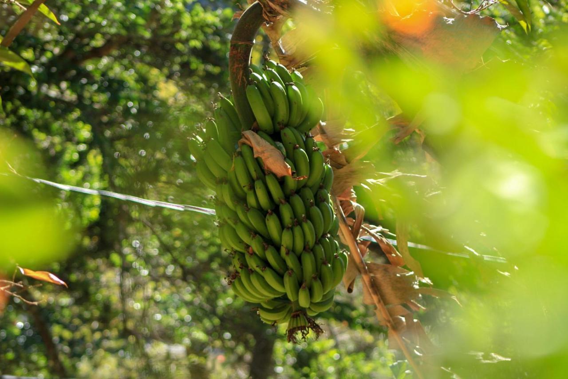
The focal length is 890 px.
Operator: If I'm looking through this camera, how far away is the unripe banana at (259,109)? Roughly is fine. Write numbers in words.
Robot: two hundred forty-five centimetres
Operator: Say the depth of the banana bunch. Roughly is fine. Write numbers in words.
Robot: two hundred forty-six centimetres
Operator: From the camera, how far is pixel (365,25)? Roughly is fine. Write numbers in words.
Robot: two hundred twenty-six centimetres
